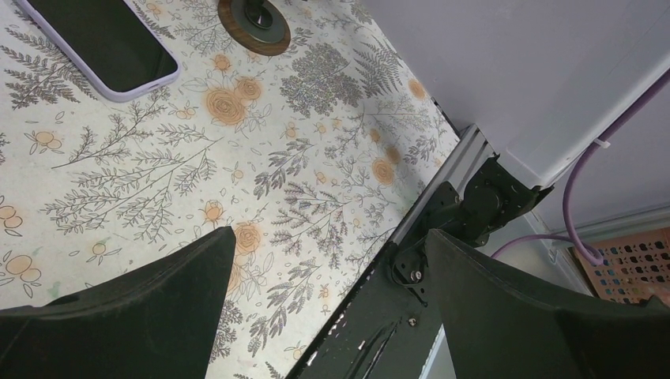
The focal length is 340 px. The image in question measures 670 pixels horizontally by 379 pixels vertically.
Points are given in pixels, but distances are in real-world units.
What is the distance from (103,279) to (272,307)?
0.135 metres

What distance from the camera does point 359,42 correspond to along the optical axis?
548 millimetres

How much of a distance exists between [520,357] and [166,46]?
385mm

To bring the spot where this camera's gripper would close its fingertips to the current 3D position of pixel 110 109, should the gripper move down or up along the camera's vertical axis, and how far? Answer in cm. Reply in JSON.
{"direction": "up", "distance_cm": 9.0}

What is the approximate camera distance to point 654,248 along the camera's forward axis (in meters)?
0.617

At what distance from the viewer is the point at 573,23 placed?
1.721ft

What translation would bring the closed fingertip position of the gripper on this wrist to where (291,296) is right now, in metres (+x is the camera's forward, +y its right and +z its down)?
(0.175, -0.041, 0.080)

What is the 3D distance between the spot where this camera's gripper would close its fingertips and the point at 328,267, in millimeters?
220

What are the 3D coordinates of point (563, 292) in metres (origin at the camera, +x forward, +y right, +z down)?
(0.083, 0.056, 0.025)

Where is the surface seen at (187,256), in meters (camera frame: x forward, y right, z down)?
(0.108, -0.048, 0.020)

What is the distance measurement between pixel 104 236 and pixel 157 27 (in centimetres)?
22.0

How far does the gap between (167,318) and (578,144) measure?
0.364 m

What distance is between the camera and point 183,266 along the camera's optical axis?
0.101m

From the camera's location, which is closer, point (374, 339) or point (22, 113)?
point (22, 113)

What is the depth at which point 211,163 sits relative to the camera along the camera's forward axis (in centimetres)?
32.4

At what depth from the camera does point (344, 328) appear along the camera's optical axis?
13.57 inches

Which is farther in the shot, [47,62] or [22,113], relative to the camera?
[47,62]

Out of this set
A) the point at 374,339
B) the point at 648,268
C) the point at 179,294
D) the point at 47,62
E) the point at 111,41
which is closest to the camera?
the point at 179,294

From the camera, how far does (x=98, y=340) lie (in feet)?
0.212

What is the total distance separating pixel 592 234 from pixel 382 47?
545 millimetres

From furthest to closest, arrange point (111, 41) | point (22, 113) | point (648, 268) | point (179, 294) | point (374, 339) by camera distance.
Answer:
point (648, 268), point (374, 339), point (111, 41), point (22, 113), point (179, 294)

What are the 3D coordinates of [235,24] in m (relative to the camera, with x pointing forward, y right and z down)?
(0.393, -0.119, -0.196)

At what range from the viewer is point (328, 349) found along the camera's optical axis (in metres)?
0.325

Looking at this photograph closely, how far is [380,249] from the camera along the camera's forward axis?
0.413 m

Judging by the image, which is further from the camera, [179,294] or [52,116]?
[52,116]

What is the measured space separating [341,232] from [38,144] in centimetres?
27.8

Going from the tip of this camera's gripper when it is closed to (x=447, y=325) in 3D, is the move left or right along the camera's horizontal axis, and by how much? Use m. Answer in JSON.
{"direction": "right", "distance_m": 0.043}
